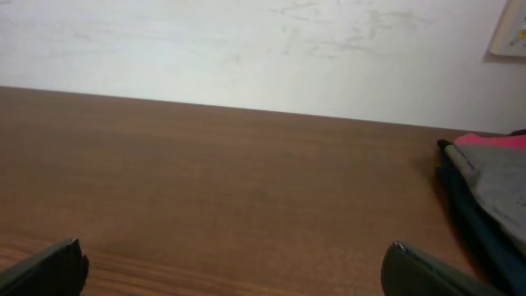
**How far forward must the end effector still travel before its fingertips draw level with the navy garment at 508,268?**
14.4 cm.

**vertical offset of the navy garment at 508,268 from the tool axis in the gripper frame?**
15.7 cm down.

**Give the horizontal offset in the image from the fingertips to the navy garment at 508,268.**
24.9 cm right.

